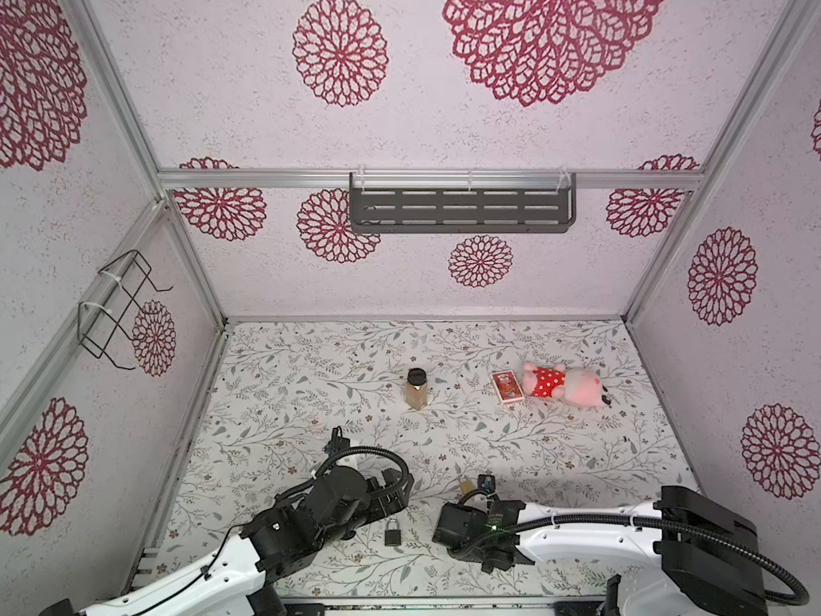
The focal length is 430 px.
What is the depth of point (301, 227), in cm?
105.8
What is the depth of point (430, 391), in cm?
107.4
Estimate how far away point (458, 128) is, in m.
0.881
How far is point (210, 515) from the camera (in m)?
0.880
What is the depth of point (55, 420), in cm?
69.7
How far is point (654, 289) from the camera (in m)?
1.172
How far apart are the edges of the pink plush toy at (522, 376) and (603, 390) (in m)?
0.187
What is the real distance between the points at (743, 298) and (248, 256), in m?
1.120
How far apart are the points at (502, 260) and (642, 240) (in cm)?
34.6
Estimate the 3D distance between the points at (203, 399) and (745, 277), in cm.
123.6
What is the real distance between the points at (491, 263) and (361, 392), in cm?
48.2
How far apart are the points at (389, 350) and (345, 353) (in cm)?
11.9
